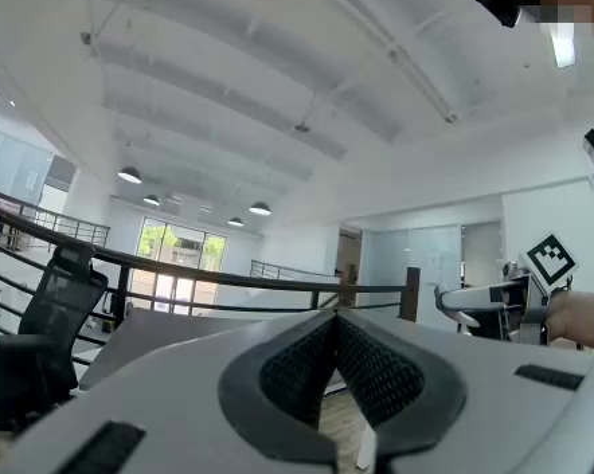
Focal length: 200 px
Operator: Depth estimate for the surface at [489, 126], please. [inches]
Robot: 70.1 in
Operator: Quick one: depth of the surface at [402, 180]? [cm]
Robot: 307.8 cm
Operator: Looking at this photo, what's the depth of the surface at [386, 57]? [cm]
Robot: 159.4 cm
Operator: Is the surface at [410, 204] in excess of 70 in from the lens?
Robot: Yes
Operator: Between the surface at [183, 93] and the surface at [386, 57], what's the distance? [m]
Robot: 3.822 m
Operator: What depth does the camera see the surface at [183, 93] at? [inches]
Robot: 131.0 in
